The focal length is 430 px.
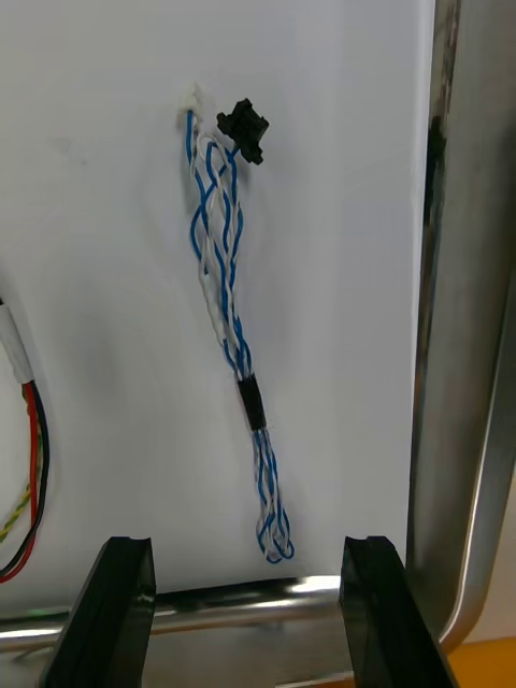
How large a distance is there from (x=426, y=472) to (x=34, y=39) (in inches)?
6.68

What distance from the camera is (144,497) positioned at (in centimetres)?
14.6

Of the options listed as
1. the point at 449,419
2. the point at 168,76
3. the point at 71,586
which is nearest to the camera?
the point at 168,76

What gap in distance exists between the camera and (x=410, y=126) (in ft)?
0.384

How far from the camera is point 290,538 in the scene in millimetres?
159

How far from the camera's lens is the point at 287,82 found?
4.34 inches

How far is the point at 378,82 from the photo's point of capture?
113 millimetres

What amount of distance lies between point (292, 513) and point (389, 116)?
133 mm

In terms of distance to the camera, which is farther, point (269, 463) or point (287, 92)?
point (269, 463)

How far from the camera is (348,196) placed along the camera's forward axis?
0.398ft

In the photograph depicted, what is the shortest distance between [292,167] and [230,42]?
3.4 centimetres

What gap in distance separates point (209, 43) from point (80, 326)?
83mm

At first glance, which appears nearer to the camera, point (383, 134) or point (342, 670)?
point (383, 134)

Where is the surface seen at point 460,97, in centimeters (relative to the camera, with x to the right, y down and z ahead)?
(5.5, -6.4, 11.0)

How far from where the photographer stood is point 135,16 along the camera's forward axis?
102 millimetres

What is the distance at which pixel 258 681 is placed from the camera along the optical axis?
0.144 metres

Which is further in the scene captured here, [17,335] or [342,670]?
[342,670]

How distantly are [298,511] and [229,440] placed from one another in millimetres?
40

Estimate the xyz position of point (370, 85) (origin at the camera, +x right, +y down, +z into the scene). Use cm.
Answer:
(3.3, -6.9, 11.3)

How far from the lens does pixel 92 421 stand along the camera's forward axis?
0.135 m

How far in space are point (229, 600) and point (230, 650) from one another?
1.6cm

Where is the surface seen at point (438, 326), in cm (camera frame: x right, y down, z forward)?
(5.9, -0.5, 13.1)

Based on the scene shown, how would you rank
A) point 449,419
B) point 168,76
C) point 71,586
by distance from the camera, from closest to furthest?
point 168,76 → point 449,419 → point 71,586
